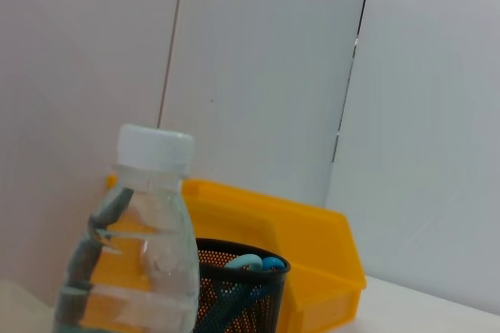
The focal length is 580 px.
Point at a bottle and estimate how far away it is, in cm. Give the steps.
Pixel: (126, 310)
Opposite edges: (69, 263), (198, 282)
Size in pixels = √((198 − 69)² + (282 − 263)²) = 130 px
Real size ≈ 5.4 cm
Depth = focal length × real size ÷ size in pixels = 580 × 5.4 ÷ 130 = 24.1 cm
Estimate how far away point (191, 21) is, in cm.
58.9
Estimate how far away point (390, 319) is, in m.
0.672
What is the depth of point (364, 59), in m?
0.896
